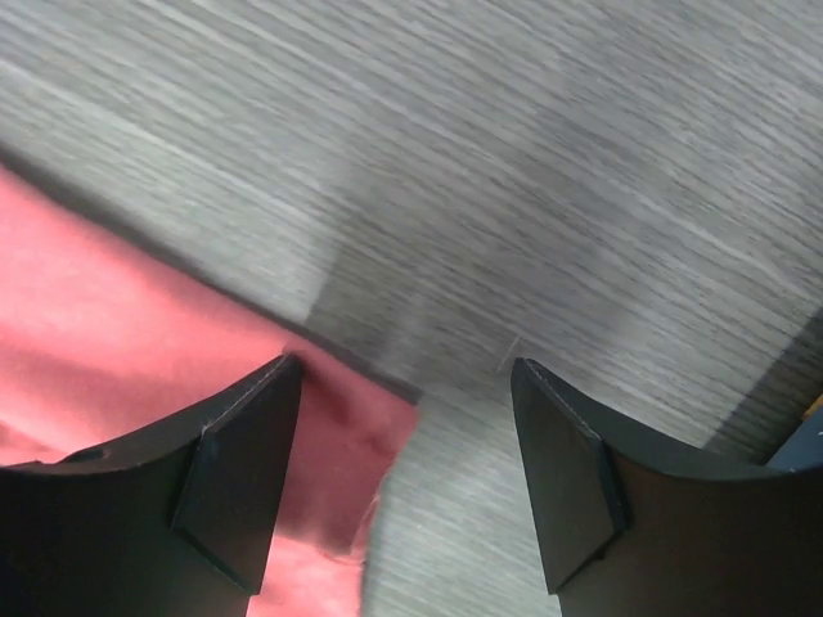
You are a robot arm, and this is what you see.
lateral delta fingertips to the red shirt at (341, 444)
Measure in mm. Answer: left 19 millimeters
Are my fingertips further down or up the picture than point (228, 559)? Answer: up
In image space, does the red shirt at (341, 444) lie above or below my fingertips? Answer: below
